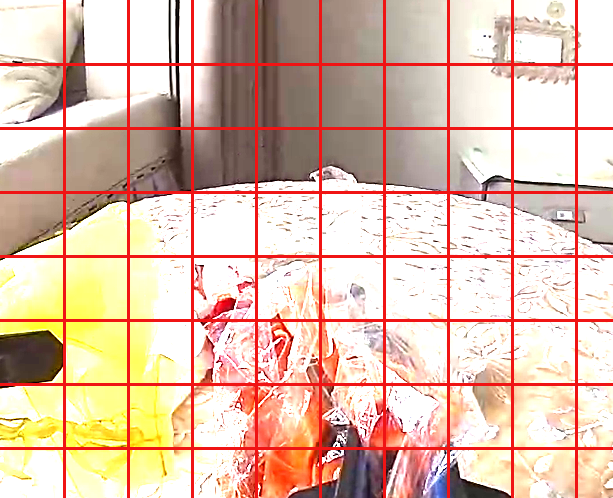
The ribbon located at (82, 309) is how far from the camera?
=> 19 centimeters
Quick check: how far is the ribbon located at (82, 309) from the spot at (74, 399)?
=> 3 centimeters
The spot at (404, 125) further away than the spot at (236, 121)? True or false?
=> true
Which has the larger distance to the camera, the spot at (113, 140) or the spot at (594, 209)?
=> the spot at (594, 209)
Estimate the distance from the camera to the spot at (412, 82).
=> 158 centimeters
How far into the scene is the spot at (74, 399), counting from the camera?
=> 18 centimeters
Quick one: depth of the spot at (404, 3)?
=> 149 centimeters
